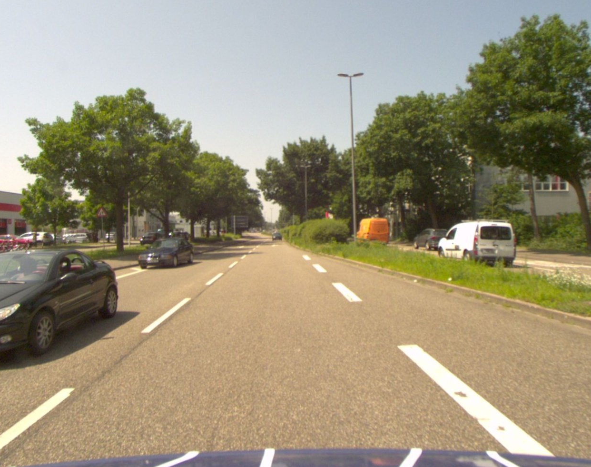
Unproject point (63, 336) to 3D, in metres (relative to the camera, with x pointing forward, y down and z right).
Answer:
(6.12, 1.51, -3.41)

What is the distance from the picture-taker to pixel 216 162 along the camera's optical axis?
162ft

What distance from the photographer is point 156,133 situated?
89.8 feet

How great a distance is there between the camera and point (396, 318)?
26.2 ft

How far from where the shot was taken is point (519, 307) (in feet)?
26.5

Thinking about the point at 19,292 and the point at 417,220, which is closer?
the point at 19,292

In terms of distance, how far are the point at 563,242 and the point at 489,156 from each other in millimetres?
16855

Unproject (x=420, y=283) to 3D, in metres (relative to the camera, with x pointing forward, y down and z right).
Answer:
(11.82, 1.34, 3.29)

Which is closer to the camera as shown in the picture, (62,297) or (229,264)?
(62,297)

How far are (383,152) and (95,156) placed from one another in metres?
30.0

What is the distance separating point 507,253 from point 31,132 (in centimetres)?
2493

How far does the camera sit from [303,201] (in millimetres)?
61792

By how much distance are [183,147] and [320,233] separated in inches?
446

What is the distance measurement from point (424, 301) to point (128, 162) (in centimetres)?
2342

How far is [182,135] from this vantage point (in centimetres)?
2915

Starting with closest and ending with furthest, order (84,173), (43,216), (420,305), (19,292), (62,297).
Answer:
1. (19,292)
2. (62,297)
3. (420,305)
4. (84,173)
5. (43,216)

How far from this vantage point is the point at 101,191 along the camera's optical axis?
26125 millimetres

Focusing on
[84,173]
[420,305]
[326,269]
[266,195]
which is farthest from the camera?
[266,195]

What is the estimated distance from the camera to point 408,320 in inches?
307

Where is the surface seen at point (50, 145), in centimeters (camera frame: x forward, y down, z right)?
(2267, -474, -1336)

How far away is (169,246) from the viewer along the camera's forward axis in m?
22.3

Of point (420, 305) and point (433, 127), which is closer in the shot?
point (420, 305)

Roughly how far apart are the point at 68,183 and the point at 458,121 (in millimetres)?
23426
